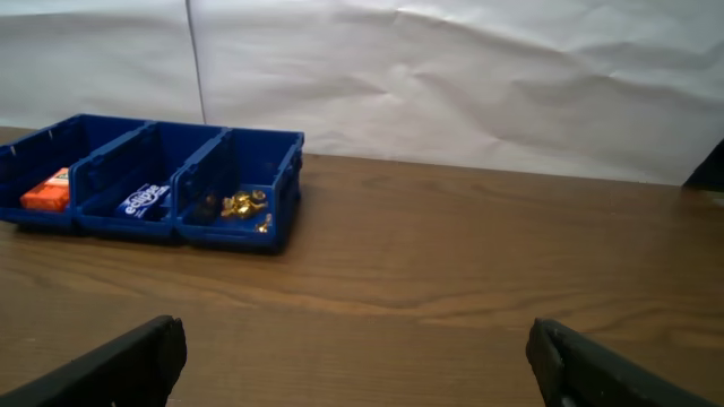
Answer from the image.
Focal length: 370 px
Compared with the jaws, the gold candies at (239, 204) is off to the left.
The gold candies at (239, 204) lies at roughly 446 millimetres from the camera.
